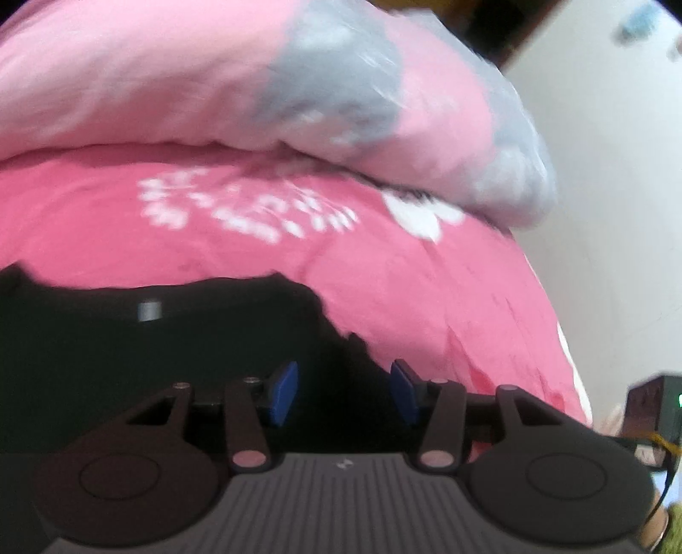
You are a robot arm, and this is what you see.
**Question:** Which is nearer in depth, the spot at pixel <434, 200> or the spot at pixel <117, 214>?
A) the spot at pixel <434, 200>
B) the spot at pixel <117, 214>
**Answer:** B

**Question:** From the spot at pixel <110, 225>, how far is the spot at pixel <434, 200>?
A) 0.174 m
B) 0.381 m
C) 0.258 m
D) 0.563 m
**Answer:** B

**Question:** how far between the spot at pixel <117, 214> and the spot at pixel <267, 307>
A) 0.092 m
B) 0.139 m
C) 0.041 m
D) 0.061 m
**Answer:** B

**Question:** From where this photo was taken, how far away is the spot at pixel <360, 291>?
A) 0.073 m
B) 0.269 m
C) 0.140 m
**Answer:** B

